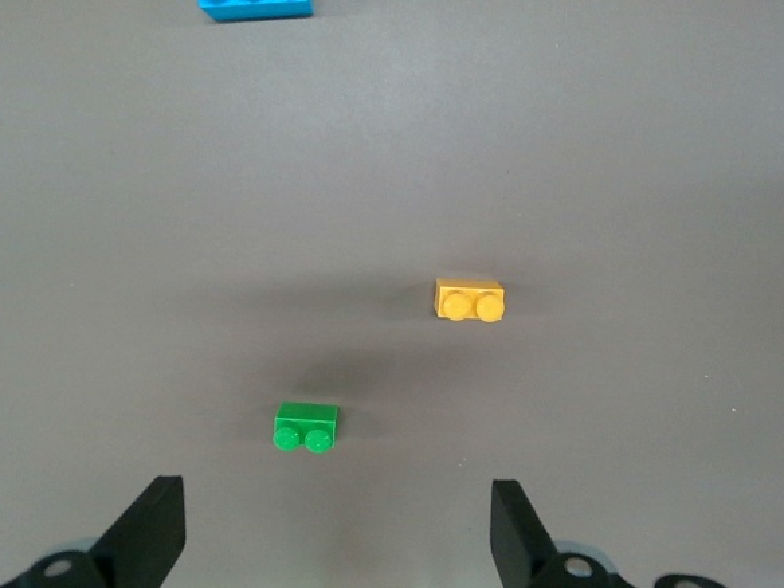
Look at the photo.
The horizontal and vertical correction to target the yellow block near <459, 300> is 9 centimeters to the right and 3 centimeters up.
Along the gripper's pointing direction, the green brick near <302, 424> lies ahead of the fingertips by 36 centimeters.
Measured sideways from the fingers, the position of the green brick near <302, 424> is 6 centimeters to the left.
